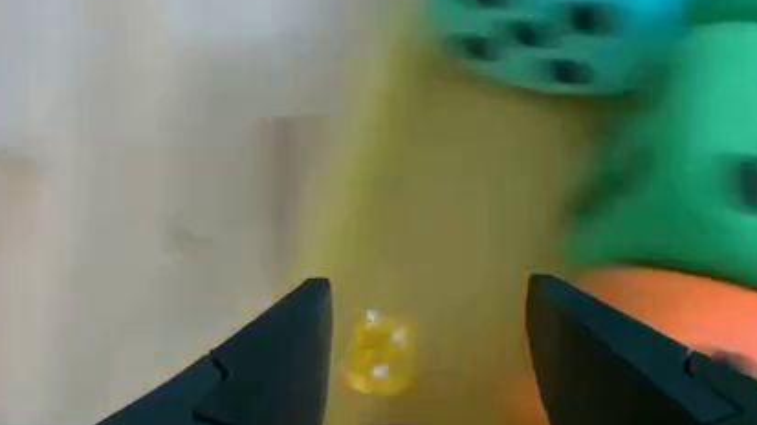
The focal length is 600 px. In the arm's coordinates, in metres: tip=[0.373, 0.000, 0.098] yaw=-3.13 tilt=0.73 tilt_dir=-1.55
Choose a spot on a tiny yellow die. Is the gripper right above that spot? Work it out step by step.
Tiny yellow die: at (378, 348)
Where the gripper would land: (416, 377)
Gap right in the picture ≈ -0.013 m
Gap up in the picture ≈ 0.010 m
Picture right, in the arm's axes = (cos(yaw), sin(yaw)) = (cos(-3.13), sin(-3.13)) = (-1.000, -0.012)
Picture up, in the arm's axes = (-sin(yaw), cos(yaw)) = (0.012, -1.000)
Move = gap right × picture right + gap up × picture up = -0.013 × (-1.000, -0.012) + 0.010 × (0.012, -1.000) = (0.013, -0.010) m
Goal = tip + move = (0.373, 0.000) + (0.013, -0.010) = (0.386, -0.010) m
Length of the move = √(0.013² + (-0.010)²) = 0.016 m
Lined up (within 0.02 m)? 0.016 < 0.02, so yes
